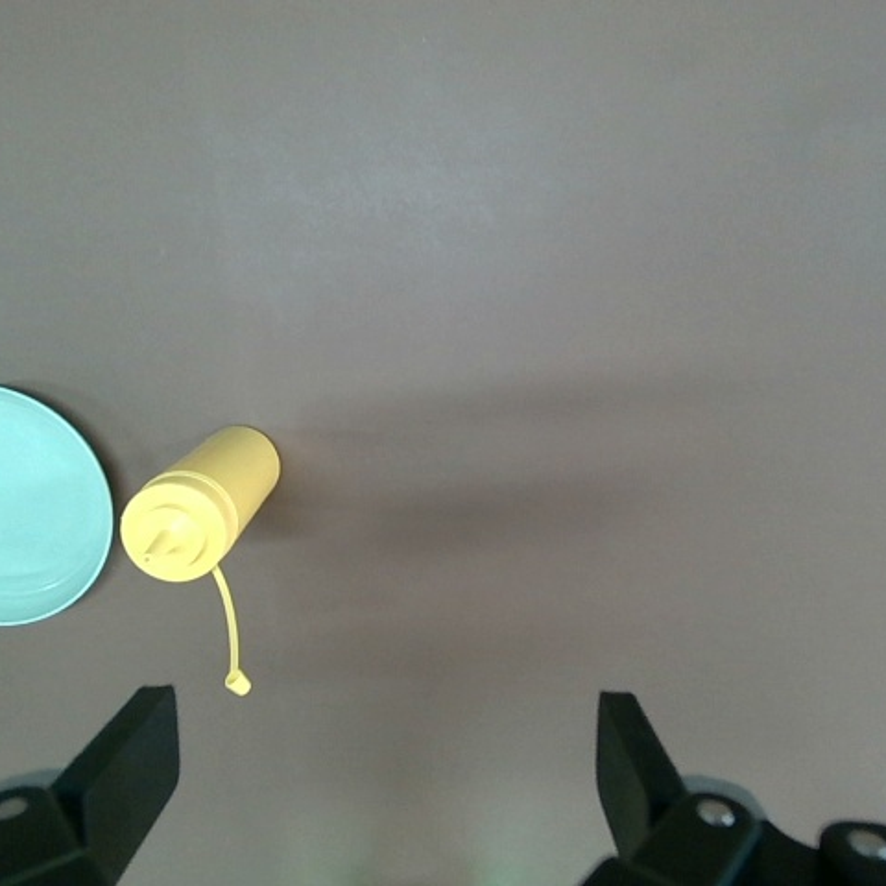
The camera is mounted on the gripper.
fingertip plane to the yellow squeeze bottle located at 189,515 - 9.8 in
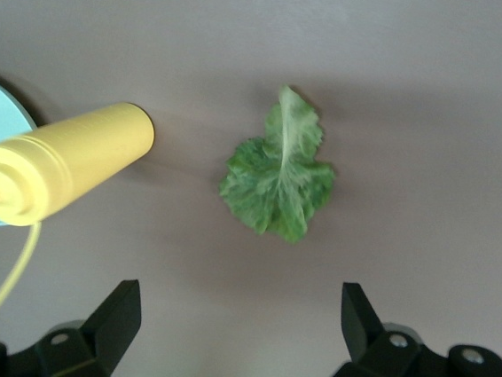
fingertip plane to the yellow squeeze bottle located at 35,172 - 2.9 in
